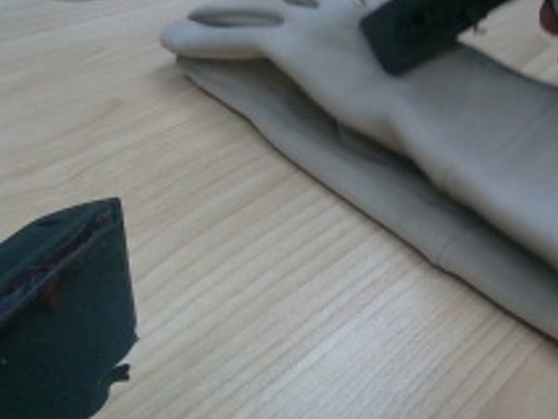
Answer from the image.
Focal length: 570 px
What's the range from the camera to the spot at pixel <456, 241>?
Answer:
Approx. 183 mm.
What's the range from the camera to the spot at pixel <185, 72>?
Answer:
Approx. 296 mm.
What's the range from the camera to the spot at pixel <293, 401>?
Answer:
Approx. 147 mm.
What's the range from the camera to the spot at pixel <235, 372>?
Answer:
Approx. 155 mm.
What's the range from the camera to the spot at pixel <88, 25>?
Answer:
Approx. 362 mm.
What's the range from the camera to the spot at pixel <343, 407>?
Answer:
Approx. 145 mm.
